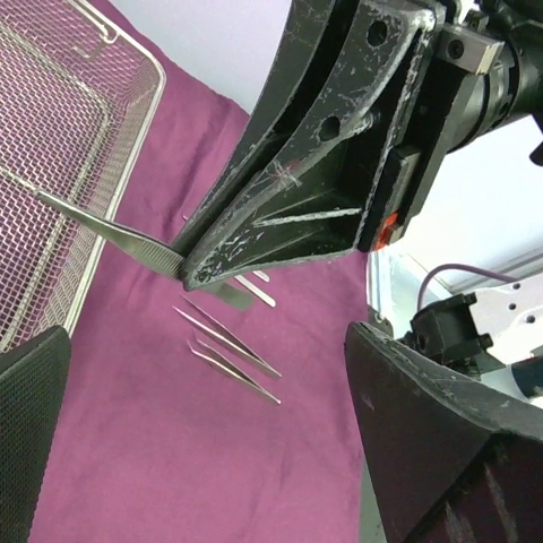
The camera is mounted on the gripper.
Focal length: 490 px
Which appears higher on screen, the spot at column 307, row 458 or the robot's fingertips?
the robot's fingertips
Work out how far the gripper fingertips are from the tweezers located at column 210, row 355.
29.8 centimeters
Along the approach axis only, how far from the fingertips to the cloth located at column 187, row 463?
4.9 centimeters
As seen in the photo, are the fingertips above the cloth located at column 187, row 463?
yes
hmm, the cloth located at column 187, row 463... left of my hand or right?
left
